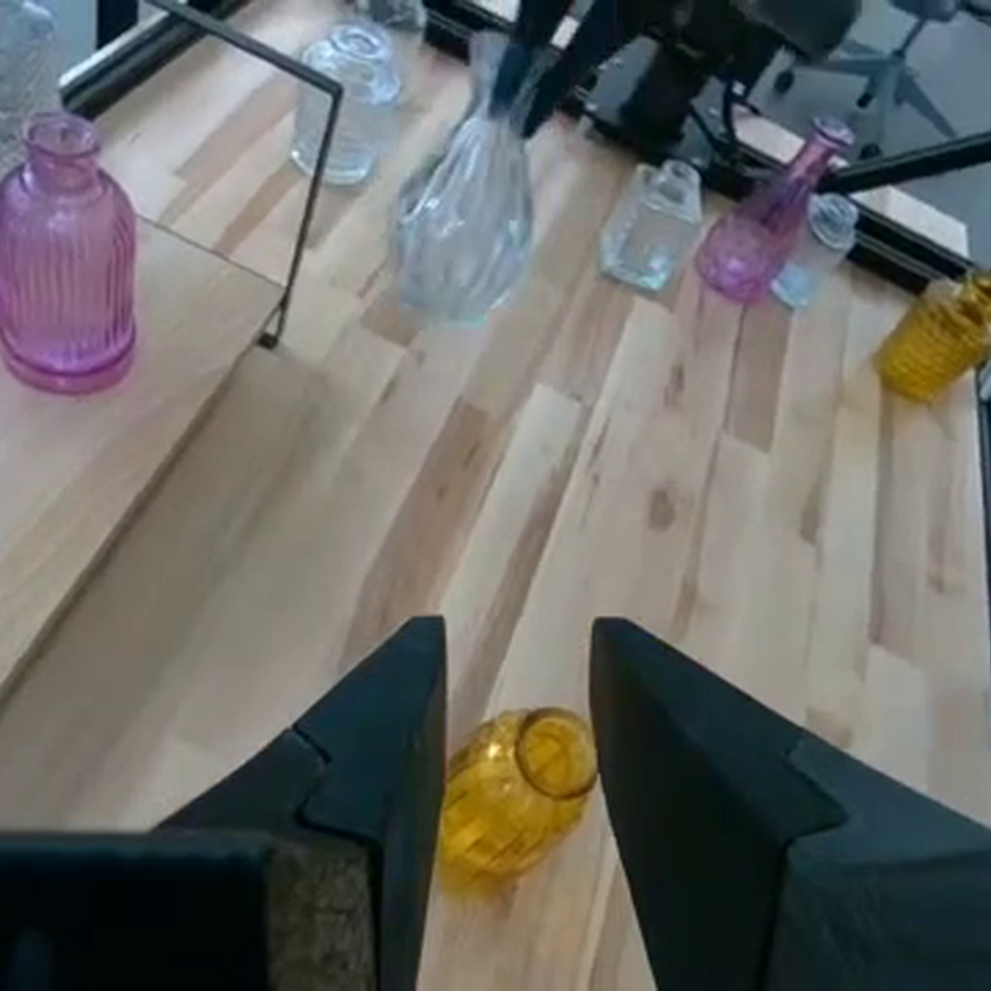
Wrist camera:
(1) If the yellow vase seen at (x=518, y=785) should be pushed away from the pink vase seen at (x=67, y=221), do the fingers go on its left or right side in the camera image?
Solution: left
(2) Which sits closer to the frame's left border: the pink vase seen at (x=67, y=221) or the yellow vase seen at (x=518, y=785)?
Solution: the pink vase
